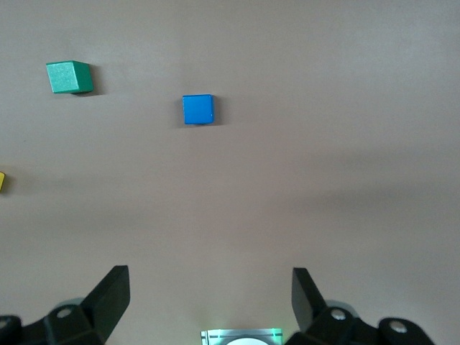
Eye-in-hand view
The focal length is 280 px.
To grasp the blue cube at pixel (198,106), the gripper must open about 5 cm.
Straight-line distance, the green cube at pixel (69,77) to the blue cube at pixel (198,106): 23 cm.
